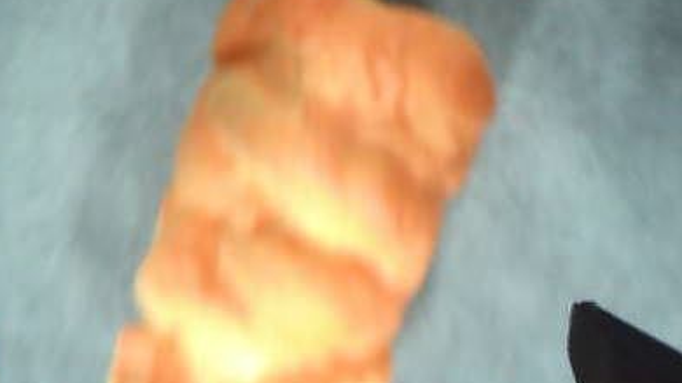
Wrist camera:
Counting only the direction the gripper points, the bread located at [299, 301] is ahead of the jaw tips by 2 cm.
